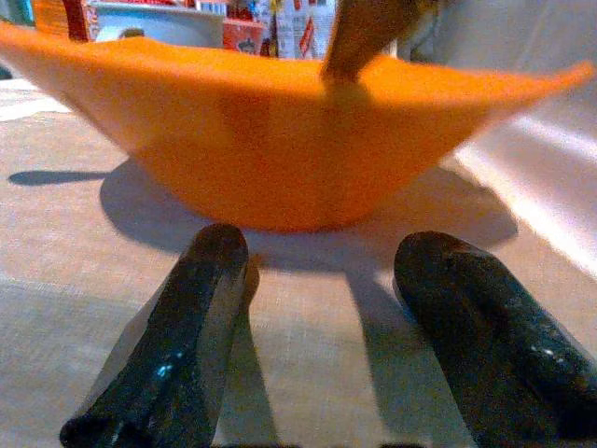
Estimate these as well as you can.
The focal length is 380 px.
What is the distance between the camera and the orange bowl at (279, 131)?
82 mm
Out of point (214, 236) and point (399, 17), which is closer in?
point (399, 17)
For this image, determine the depth of point (438, 321).
82 mm
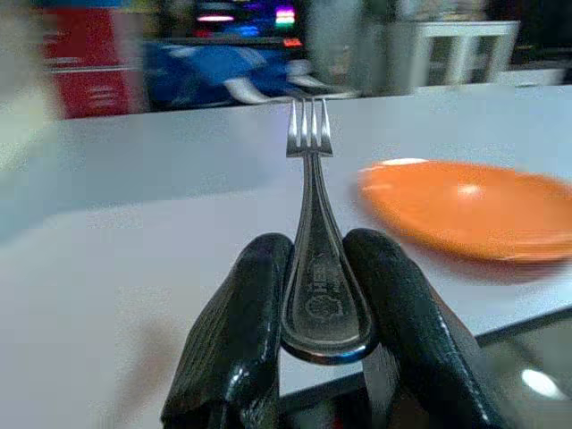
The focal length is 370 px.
What is the distance between the camera and the fork at (309, 241)?
96 mm
Out of point (264, 273) and point (298, 66), which is closer in?
point (264, 273)
For this image, determine the depth of point (358, 278).
80 mm
